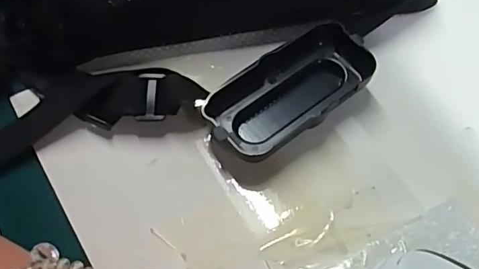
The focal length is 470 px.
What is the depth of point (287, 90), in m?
0.288
